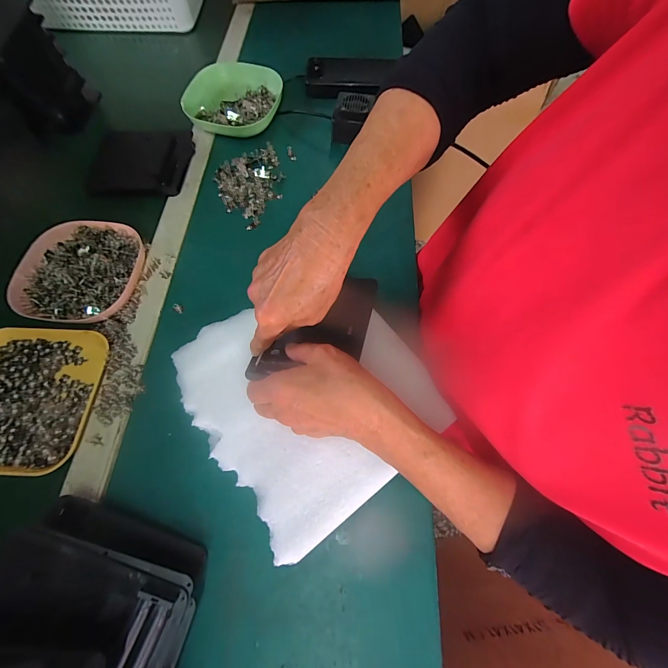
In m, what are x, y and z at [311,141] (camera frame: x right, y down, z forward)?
(-0.035, -0.296, 0.476)

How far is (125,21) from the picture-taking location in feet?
1.964

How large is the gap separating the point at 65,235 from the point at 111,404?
0.237m

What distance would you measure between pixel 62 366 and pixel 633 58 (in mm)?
518

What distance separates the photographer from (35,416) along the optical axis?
0.316 meters

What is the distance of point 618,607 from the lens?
191 millimetres

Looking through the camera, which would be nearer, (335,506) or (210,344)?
(335,506)

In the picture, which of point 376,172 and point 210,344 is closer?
point 376,172

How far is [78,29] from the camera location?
608mm

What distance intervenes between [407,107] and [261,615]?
0.411 m

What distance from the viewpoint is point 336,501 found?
0.275 meters

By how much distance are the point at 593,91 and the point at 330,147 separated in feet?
1.194

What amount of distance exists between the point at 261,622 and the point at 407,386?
235 millimetres

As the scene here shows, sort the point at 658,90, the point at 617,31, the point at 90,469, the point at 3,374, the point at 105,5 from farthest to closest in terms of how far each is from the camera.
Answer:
the point at 105,5, the point at 3,374, the point at 90,469, the point at 617,31, the point at 658,90

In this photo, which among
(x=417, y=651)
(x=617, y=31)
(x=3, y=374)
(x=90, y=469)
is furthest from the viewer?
(x=3, y=374)

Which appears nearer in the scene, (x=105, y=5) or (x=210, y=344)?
(x=210, y=344)

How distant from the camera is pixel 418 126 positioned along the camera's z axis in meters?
0.228

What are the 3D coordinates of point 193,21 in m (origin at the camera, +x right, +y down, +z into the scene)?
(-0.282, -0.627, 0.622)

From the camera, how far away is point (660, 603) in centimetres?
18.0

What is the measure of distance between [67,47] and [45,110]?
1.017ft

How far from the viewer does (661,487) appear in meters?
0.156

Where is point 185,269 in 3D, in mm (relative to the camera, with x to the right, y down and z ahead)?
(-186, -81, 388)

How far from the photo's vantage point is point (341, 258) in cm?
23.5
